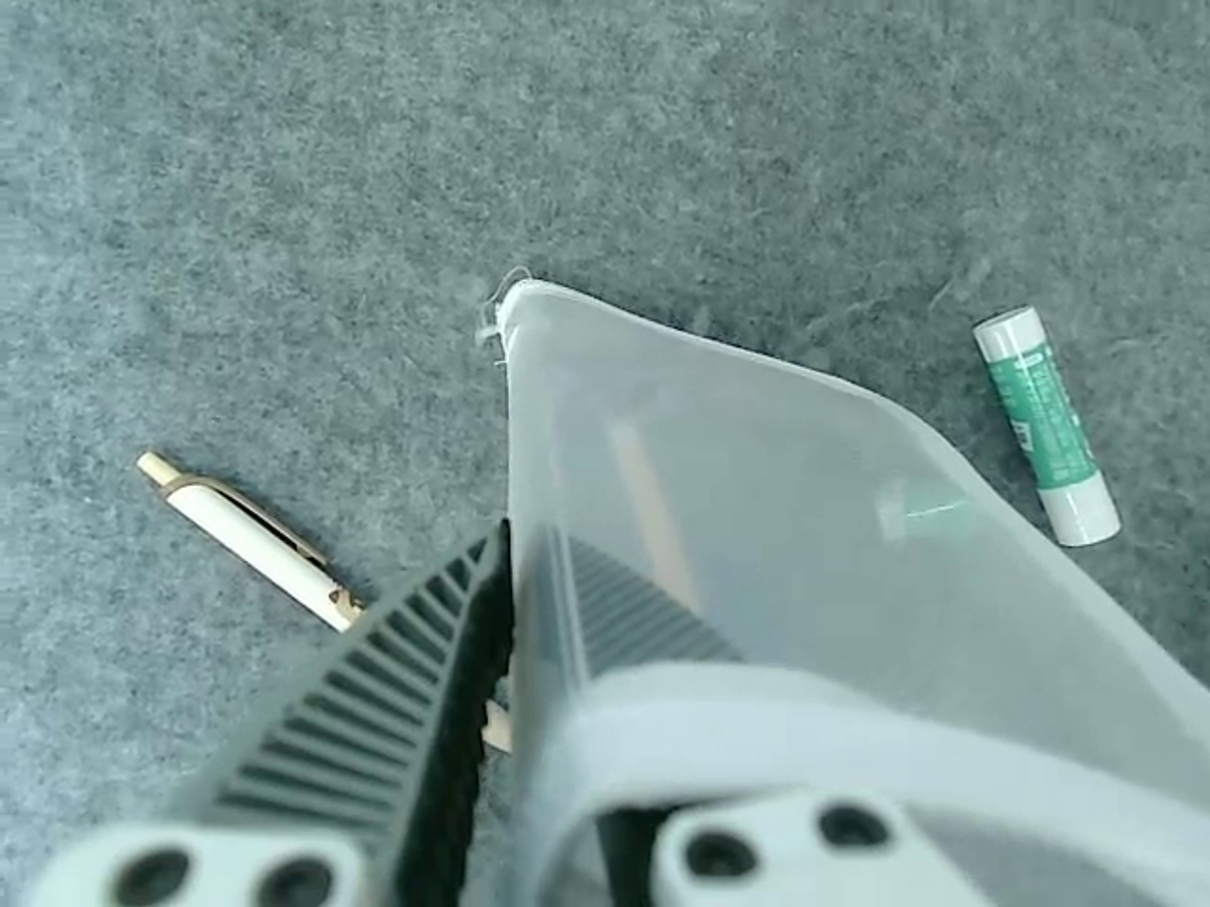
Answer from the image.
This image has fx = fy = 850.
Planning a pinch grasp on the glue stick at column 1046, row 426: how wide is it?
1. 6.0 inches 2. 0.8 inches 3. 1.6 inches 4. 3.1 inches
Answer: 2
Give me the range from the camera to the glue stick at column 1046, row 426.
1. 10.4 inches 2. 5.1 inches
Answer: 1
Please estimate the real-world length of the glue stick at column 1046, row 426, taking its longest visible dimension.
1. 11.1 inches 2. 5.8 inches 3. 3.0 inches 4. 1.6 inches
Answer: 3
